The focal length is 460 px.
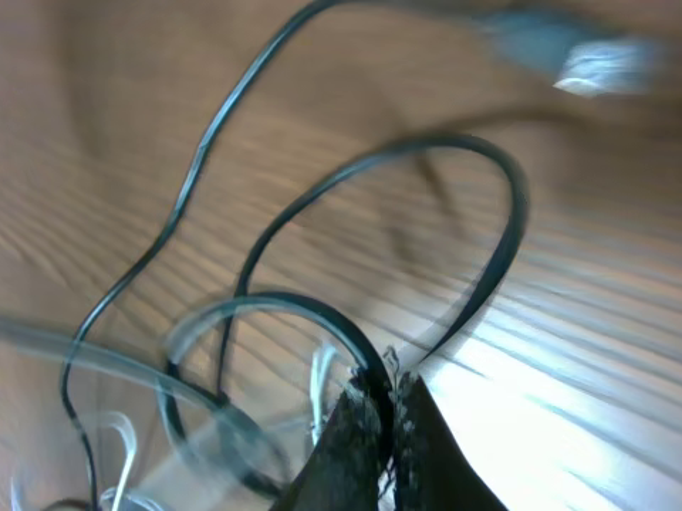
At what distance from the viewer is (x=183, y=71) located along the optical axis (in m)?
0.23

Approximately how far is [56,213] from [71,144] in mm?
51

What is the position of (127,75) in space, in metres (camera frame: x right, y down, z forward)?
(-0.112, -0.095, 0.251)

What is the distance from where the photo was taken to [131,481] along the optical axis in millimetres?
310

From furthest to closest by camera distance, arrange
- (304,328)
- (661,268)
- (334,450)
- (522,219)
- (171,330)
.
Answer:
(171,330), (304,328), (522,219), (661,268), (334,450)

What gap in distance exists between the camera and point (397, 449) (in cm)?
6.5

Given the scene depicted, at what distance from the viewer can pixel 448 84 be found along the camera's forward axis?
152 mm

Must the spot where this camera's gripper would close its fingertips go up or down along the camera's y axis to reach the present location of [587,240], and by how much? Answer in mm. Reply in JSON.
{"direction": "up", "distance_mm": 39}

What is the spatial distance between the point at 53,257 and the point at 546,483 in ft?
1.06

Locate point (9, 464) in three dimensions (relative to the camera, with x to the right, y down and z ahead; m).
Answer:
(-0.290, 0.184, 0.426)

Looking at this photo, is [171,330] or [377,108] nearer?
[377,108]

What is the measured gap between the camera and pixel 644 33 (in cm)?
11.9

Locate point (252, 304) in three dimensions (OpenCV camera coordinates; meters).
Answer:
(-0.041, 0.023, 0.221)

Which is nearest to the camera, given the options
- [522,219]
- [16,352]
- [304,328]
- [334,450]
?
[334,450]

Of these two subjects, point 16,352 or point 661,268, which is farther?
point 16,352

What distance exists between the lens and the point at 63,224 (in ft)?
1.02

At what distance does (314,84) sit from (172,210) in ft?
0.35

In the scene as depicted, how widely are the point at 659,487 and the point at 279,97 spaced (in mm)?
194

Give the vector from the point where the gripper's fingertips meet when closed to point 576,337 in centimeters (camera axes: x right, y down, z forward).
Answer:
(6.7, -0.8, 4.6)

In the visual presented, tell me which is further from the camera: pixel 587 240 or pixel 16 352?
pixel 16 352

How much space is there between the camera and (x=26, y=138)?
32.2 cm

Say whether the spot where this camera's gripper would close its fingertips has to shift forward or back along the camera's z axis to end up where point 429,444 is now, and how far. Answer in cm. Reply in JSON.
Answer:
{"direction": "back", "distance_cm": 3.0}

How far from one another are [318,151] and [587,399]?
132mm

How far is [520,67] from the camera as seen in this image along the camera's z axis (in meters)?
0.14

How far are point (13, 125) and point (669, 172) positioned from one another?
0.38m

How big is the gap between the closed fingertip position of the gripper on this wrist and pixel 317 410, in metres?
0.12

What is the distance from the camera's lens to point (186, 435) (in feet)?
0.88
